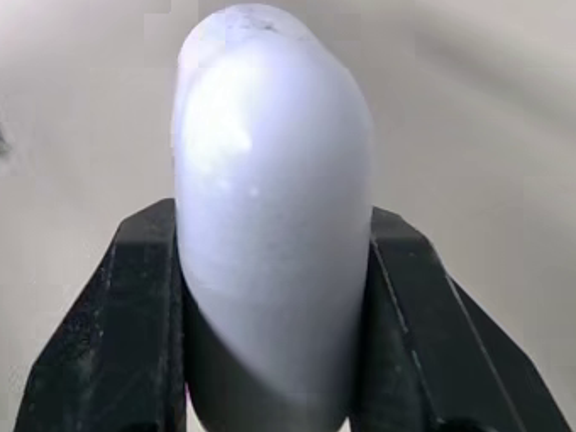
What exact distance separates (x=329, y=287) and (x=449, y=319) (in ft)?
0.039

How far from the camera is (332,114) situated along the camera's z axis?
0.210ft

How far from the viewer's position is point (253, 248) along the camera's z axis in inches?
2.54

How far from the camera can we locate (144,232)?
74 mm

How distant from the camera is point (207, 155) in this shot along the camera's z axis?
6.4cm

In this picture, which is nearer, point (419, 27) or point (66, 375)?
point (66, 375)

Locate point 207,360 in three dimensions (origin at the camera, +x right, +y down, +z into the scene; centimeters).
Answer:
(-0.9, 1.5, 7.1)

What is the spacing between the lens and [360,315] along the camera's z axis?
0.241 ft

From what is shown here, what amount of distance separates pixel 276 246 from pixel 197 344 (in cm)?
1.6

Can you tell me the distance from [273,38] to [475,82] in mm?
189

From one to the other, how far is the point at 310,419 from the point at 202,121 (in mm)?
35

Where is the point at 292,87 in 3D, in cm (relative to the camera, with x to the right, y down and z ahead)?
(0.0, -1.3, 6.3)

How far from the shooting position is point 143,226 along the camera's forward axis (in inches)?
2.99

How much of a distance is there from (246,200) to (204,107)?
1.0 cm

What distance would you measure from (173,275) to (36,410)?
0.062 ft

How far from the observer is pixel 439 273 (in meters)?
0.072

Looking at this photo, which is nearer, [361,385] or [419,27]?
[361,385]

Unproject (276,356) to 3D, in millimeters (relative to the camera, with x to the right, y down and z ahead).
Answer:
(-1, 14, 69)

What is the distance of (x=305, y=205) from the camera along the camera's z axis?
6.4 cm

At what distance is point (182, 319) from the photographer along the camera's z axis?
73mm
